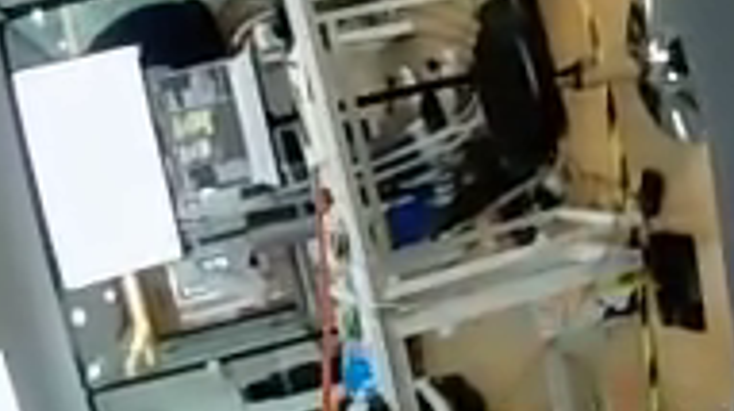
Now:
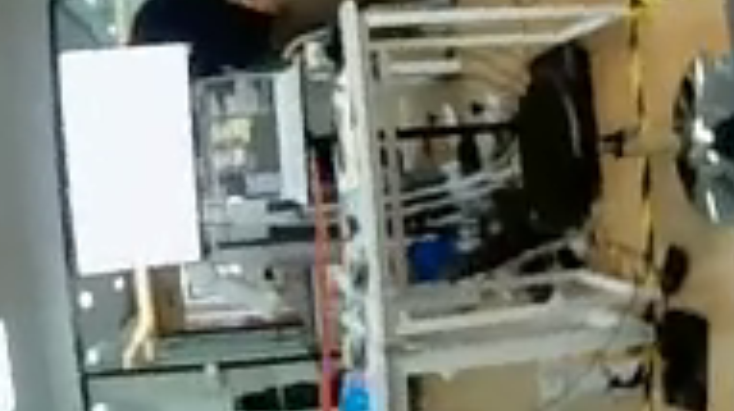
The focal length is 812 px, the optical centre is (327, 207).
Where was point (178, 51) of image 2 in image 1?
[129, 55]
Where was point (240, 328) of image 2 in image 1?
[236, 320]
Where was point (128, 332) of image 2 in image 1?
[126, 341]
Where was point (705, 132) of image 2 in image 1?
[660, 53]
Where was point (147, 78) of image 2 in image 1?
[103, 86]
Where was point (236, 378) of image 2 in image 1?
[239, 369]
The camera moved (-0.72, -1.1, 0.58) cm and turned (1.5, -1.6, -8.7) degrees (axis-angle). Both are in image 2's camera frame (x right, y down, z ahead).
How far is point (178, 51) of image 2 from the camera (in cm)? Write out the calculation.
In image 1: (129, 55)
Lens distortion: small
Corrected for the turn = (129, 55) rotated by (-1.5, 1.6, 8.7) degrees = (177, 52)
Parallax in x = 177 - 178 = -1 px, too small to triangulate
Depth ≈ 216.4 cm
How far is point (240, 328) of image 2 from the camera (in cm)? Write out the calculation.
In image 1: (236, 320)
Lens distortion: small
Corrected for the turn = (236, 320) rotated by (-1.5, 1.6, 8.7) degrees = (241, 328)
Parallax in x = 241 - 240 = 1 px, too small to triangulate
Depth ≈ 599.1 cm
